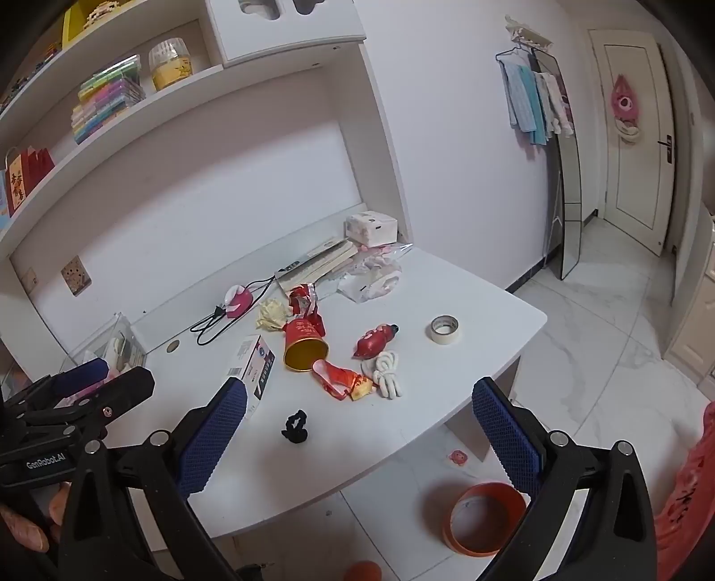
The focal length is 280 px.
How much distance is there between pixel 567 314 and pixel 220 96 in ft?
5.780

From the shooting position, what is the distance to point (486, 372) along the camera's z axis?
35.2 cm

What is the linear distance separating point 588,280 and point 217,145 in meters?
2.039

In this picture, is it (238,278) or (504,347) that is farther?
(238,278)

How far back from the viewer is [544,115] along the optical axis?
33.81 inches

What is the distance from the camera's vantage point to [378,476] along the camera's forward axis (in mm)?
888

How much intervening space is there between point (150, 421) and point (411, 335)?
0.565m

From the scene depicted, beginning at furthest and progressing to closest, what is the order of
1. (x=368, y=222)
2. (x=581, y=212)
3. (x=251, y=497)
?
(x=581, y=212) > (x=368, y=222) > (x=251, y=497)

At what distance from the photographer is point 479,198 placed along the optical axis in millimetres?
1015

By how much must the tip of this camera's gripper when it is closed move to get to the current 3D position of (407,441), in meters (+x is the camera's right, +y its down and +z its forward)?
(0.063, 0.136, 0.181)

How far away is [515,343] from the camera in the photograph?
0.373m

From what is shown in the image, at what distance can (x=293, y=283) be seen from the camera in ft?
2.084

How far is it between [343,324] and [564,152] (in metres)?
1.513

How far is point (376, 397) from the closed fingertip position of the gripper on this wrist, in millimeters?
266

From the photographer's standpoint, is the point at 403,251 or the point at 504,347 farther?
the point at 403,251

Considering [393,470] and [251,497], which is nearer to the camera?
[251,497]

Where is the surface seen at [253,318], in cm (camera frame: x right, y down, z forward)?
(-24.2, 3.7, 61.8)

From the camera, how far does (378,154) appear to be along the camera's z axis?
1.904ft

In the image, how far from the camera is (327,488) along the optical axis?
0.281 m

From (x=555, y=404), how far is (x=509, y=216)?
0.899 meters

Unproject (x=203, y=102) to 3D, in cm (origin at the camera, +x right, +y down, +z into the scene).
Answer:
(-35.9, -47.2, 44.7)

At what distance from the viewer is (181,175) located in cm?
52.0

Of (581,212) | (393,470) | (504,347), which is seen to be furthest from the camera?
(581,212)

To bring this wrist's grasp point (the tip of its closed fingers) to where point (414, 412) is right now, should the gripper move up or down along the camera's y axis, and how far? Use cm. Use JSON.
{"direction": "down", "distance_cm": 10.9}

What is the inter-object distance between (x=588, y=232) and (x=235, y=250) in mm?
2632

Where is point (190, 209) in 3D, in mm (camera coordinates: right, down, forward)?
(-412, -232, 569)

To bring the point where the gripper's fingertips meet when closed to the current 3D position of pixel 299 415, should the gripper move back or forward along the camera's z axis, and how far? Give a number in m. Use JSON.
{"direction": "forward", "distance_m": 0.236}
